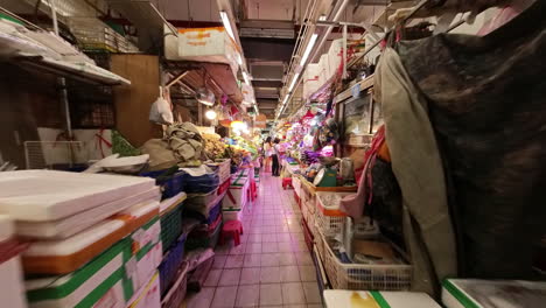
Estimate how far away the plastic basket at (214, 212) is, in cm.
235.9
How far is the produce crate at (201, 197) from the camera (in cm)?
197.3
